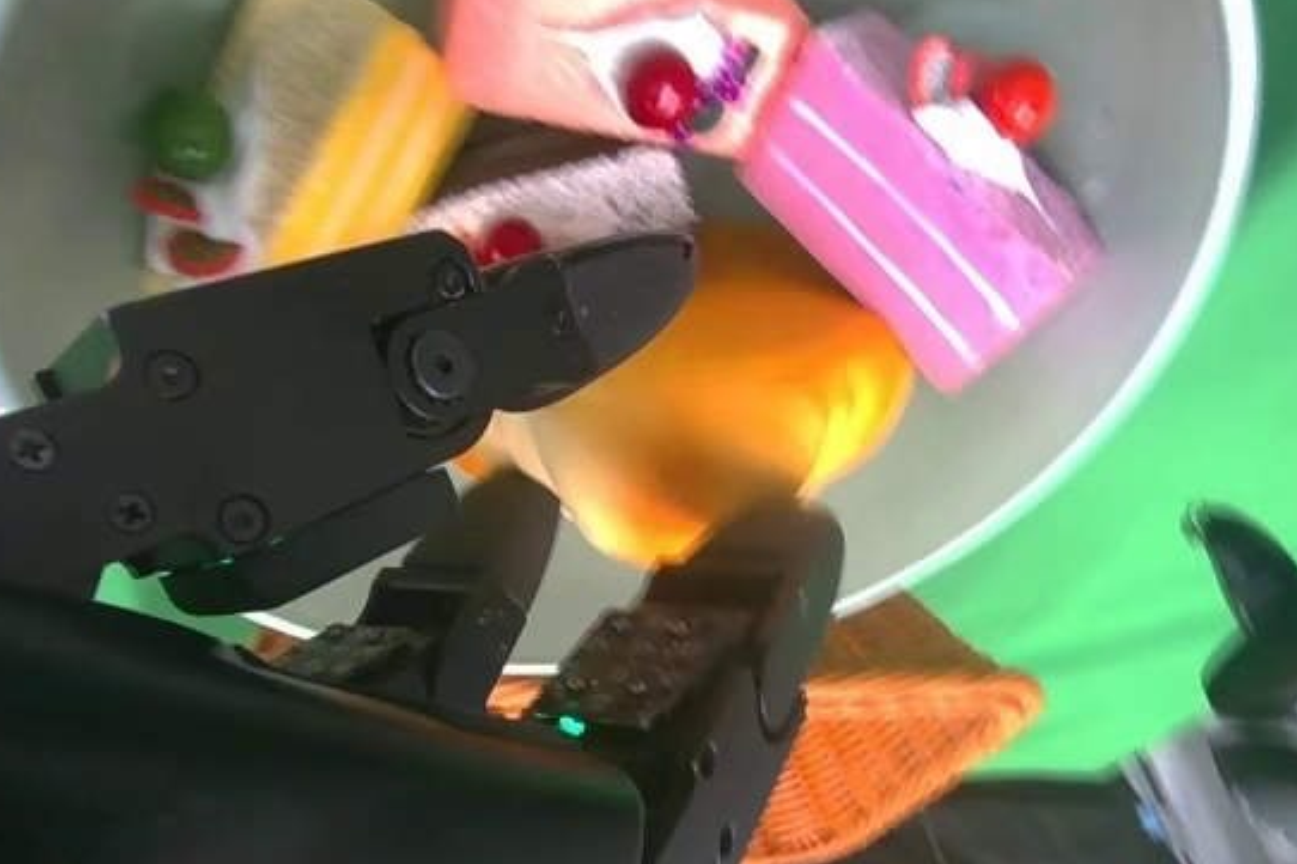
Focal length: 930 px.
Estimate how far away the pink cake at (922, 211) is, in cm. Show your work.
Actual size ≈ 6.6 cm
Endpoints: (787, 76), (1036, 325)
Size in pixels = √((1036 − 787)² + (325 − 76)²) = 352 px
Distance = focal length × actual size ÷ size in pixels = 930 × 6.6 ÷ 352 = 17.4 cm
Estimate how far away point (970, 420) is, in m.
0.217
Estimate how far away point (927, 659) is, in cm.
31.4
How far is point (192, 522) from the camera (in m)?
0.097
